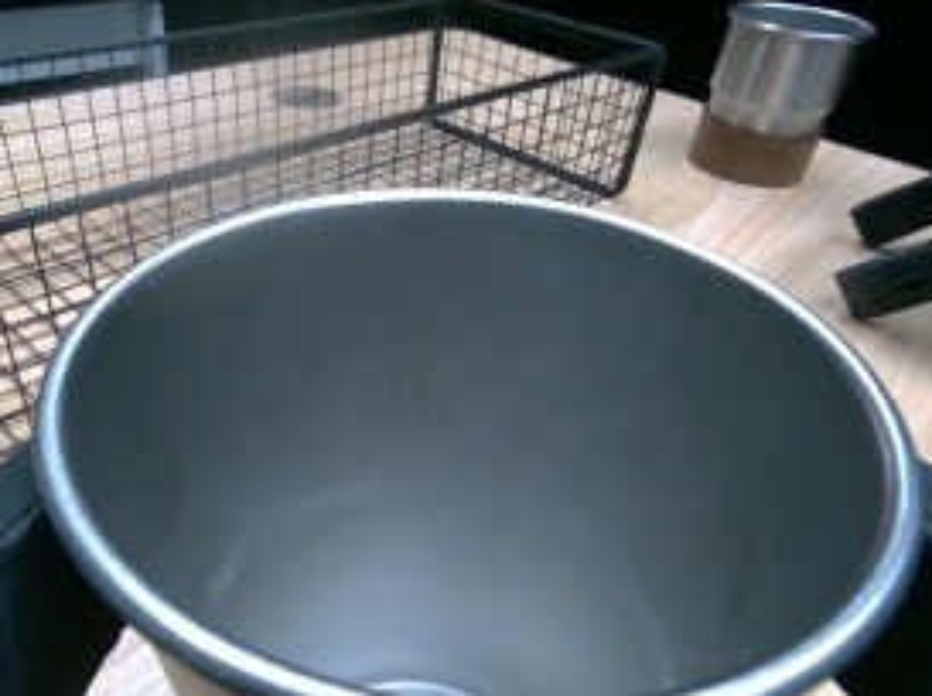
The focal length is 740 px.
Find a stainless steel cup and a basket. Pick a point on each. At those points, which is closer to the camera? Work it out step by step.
Stainless steel cup: at (476, 475), depth ≈ 12.2 cm
Basket: at (59, 168), depth ≈ 39.0 cm
Comparison: 12.2 < 39.0
Closer: stainless steel cup
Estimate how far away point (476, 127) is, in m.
0.478
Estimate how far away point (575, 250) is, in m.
0.100
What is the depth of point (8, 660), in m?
0.064
